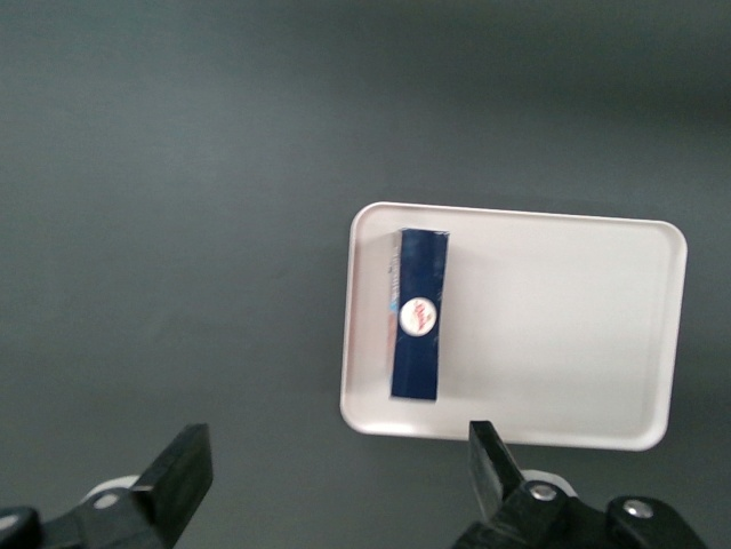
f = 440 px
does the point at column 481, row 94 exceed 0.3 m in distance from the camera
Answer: yes
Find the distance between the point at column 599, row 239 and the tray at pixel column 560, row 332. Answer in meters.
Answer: 0.108
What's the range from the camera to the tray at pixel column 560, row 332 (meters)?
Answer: 0.485
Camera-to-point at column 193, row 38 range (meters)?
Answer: 0.466
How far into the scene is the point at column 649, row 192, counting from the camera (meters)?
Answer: 0.471
